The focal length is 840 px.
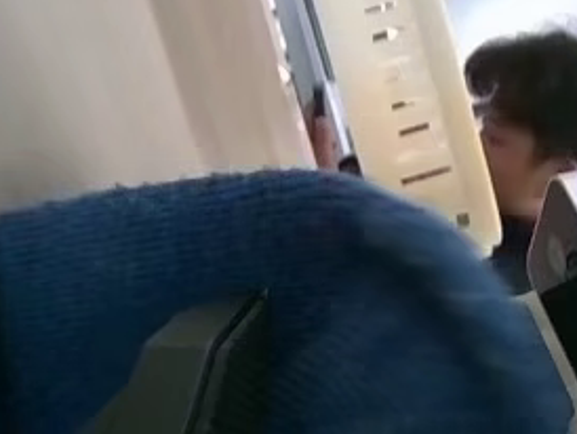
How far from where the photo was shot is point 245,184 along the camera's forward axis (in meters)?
0.111

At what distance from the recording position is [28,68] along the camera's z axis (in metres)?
0.193

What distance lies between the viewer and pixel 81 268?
0.112 metres

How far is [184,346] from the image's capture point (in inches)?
3.21

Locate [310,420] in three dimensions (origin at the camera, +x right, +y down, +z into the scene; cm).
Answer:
(0.3, 2.4, 9.8)

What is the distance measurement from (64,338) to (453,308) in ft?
0.167

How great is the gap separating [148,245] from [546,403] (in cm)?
5.6

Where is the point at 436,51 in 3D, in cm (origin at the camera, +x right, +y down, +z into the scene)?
(5.8, -6.4, 31.9)

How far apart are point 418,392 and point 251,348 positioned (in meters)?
0.020

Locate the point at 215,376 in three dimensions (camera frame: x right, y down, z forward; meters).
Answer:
(-0.007, 0.015, 0.078)

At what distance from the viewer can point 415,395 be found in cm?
9.4

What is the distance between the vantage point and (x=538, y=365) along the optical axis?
9.6 centimetres

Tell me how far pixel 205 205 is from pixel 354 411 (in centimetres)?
3.5

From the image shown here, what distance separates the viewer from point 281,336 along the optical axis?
0.337 ft

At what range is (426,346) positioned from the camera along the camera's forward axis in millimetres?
96

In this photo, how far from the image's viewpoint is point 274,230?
0.107m

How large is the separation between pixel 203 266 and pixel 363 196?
0.023 m
